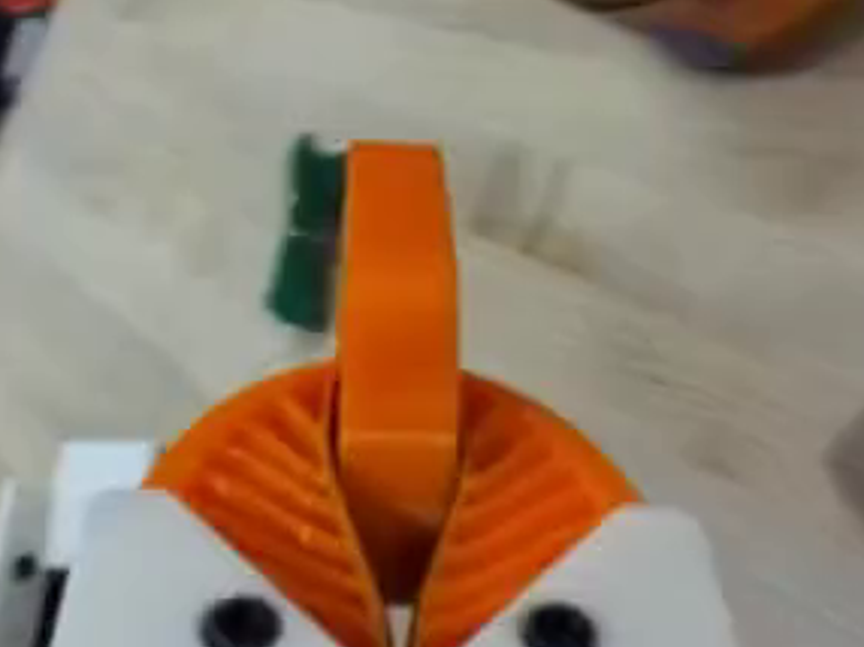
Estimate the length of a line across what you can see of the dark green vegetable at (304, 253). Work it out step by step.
Actual size ≈ 9.1 cm
Edges: (297, 323), (317, 143)
Apparent size = sqrt((317 - 297)^2 + (323 - 143)^2) = 181 px
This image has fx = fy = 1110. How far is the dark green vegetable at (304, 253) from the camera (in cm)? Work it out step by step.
Distance = focal length * actual size / apparent size = 1110 * 9.1 / 181 = 55.8 cm
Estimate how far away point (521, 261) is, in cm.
48.4
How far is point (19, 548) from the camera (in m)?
0.335
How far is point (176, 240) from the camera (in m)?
0.680
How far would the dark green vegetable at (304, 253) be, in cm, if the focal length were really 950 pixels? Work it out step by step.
Distance = focal length * actual size / apparent size = 950 * 9.1 / 181 = 47.8 cm
